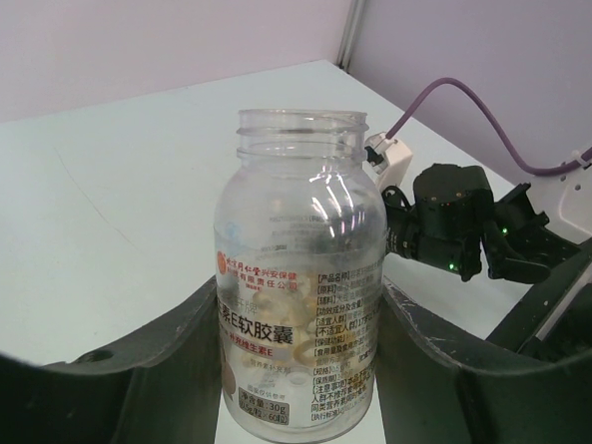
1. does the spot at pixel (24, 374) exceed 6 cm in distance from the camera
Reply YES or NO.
NO.
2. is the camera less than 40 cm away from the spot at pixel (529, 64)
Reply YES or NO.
NO.
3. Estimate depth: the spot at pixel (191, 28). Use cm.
70.7 cm.
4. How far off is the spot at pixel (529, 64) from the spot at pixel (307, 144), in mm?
813 mm.
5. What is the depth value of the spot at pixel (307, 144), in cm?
9.8 cm.
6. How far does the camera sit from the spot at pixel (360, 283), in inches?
4.1 in.
